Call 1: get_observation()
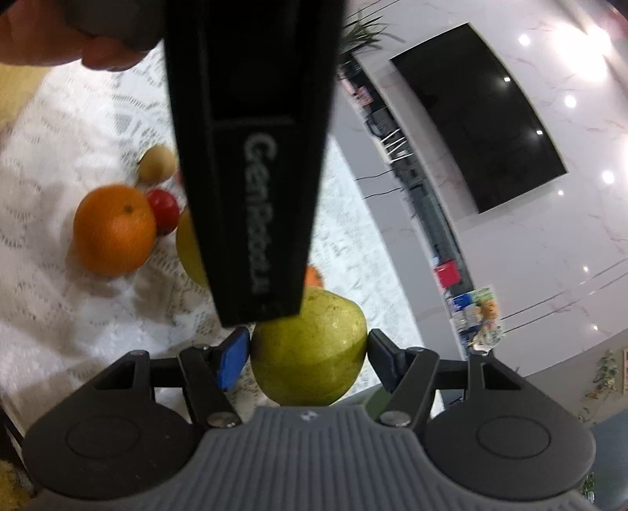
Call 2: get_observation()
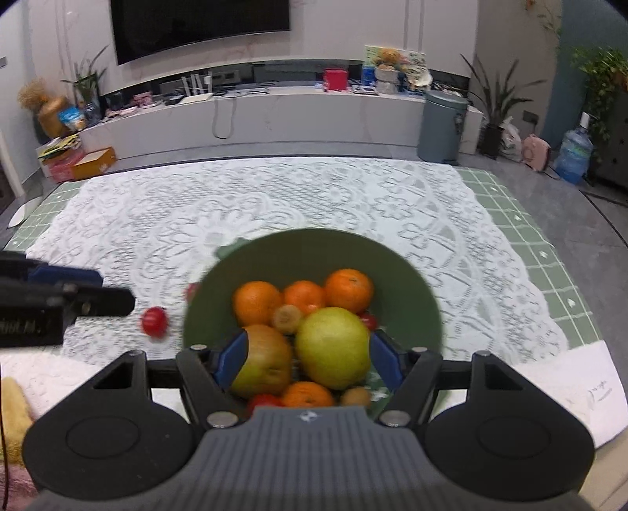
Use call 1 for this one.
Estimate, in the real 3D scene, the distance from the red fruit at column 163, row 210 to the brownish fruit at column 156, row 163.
Straight-line distance, the red fruit at column 163, row 210 to the brownish fruit at column 156, row 163: 39 mm.
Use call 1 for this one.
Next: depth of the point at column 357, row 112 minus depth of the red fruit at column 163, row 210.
Relative to the camera, the point at column 357, row 112 is deeper than the red fruit at column 163, row 210 by 1547 mm.
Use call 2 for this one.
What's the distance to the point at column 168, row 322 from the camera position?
The distance from the camera to the point at column 168, row 322 is 302 mm.
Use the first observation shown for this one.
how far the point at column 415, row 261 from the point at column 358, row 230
The 3D distance between the point at column 415, row 261 and the point at column 358, row 230 comes to 1289 mm.
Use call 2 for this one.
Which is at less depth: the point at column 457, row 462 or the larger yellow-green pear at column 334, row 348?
Comparing the point at column 457, row 462 with the larger yellow-green pear at column 334, row 348, the nearer to the camera is the point at column 457, row 462.
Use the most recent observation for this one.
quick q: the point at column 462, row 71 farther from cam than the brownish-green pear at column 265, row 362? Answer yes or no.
Yes
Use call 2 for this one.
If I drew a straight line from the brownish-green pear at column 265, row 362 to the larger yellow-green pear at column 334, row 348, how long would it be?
The direct distance between the brownish-green pear at column 265, row 362 and the larger yellow-green pear at column 334, row 348 works out to 54 mm.
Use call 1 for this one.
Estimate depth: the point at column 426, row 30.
The camera is separated from the point at column 426, row 30 by 1521 mm.
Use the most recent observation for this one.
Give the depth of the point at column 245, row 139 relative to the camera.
The z-distance from the camera to the point at column 245, row 139 is 1675 mm.
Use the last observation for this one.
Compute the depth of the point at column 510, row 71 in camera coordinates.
The estimated depth of the point at column 510, row 71 from the camera is 1205 mm.
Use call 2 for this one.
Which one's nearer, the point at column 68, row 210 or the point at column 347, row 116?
Of the point at column 68, row 210 and the point at column 347, row 116, the camera is closer to the point at column 68, row 210.
